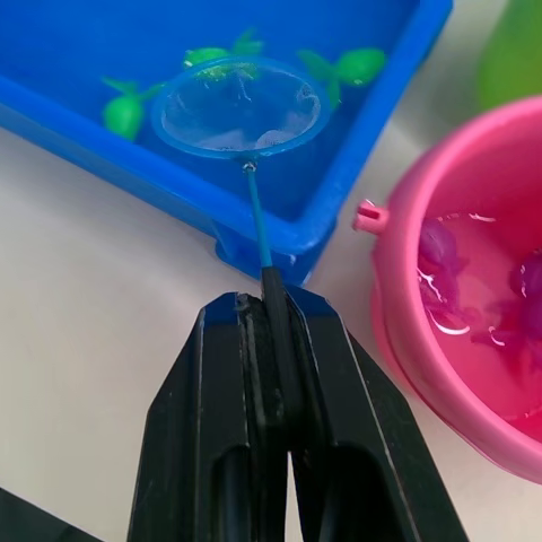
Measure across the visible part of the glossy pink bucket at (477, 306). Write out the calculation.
Real size ≈ 9.8 cm
Opposite edges: (477, 117), (477, 449)
Apparent size = 449 - 117 = 332 px
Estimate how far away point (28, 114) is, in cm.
17.9
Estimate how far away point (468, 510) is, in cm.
18.9
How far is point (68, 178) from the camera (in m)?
0.24
